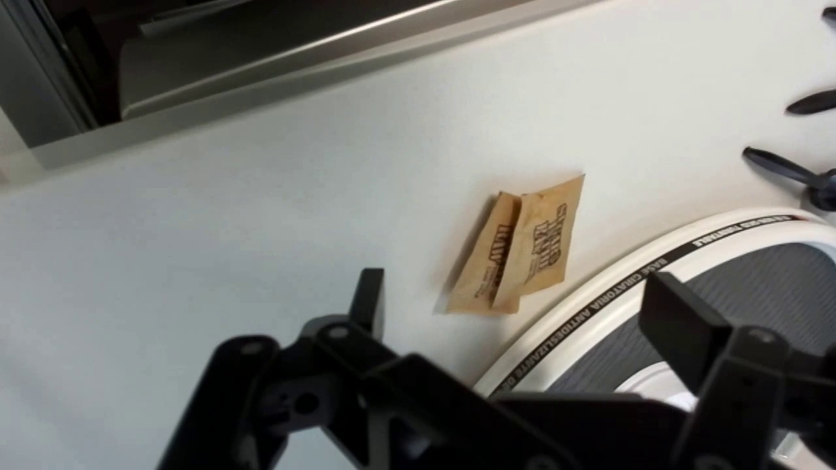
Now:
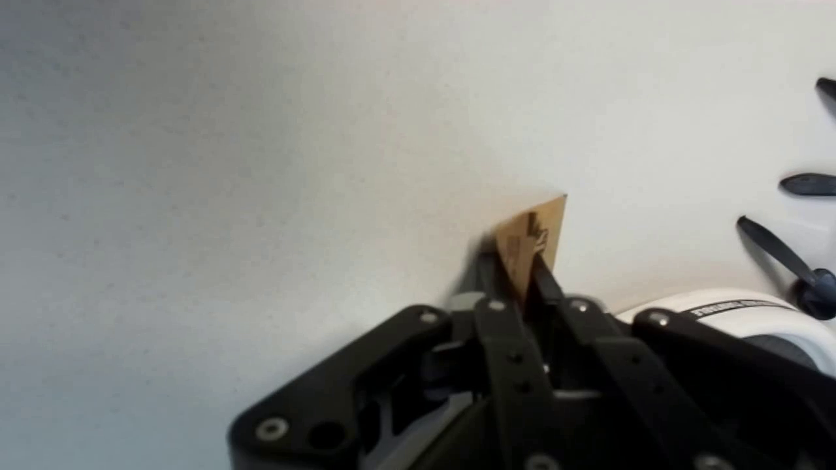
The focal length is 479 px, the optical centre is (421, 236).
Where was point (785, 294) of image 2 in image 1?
[799, 195]
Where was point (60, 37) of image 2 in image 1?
[231, 188]
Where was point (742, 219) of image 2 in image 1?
[747, 150]
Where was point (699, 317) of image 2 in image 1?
[698, 248]
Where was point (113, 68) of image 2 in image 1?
[261, 195]
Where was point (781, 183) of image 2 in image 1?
[787, 108]
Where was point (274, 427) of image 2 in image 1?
on the gripper
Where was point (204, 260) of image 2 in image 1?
[332, 287]
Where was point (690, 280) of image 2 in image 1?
[699, 208]
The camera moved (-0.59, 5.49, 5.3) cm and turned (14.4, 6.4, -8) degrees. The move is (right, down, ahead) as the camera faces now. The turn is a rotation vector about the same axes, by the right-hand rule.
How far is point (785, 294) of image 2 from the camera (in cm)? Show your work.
Same point in image 1: (799, 195)
Lens distortion: small
With the camera's turn undone = (799, 195) rotated by (-14.4, -6.4, 8) degrees = (720, 361)
Shift in y = 361 - 294 = 67 px
Pixels from centre = 361 - 236 = 125 px
Depth = (focal length * move down - pixels from centre * move ahead) / shift = (479 * 5.49 - 125 * 5.3) / 67 = (2629.71 - 662.5) / 67 = 1967.21 / 67 = 29.4 cm
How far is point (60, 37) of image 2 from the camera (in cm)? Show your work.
Same point in image 1: (231, 188)
Lens distortion: small
With the camera's turn undone = (231, 188) rotated by (-14.4, -6.4, 8) degrees = (167, 278)
Shift in y = 278 - 37 = 241 px
Pixels from centre = 278 - 236 = 42 px
Depth = (focal length * move down - pixels from centre * move ahead) / shift = (479 * 5.49 - 42 * 5.3) / 241 = (2629.71 - 222.6) / 241 = 2407.11 / 241 = 10.0 cm
